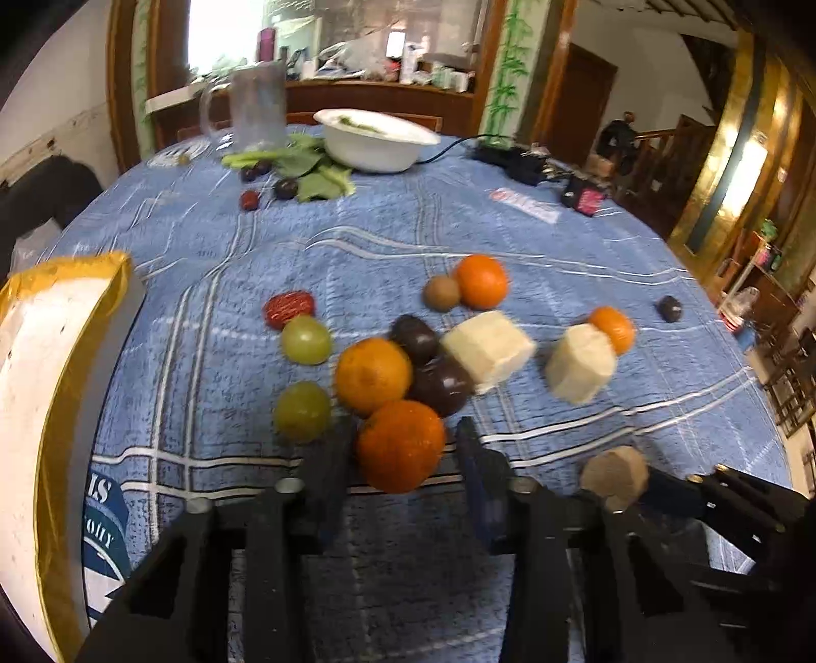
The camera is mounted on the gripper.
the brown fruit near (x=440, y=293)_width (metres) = 0.022
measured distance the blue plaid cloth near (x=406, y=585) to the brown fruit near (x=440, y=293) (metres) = 0.150
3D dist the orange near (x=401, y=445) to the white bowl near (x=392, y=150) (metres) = 0.307
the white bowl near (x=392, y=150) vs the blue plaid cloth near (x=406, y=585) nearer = blue plaid cloth
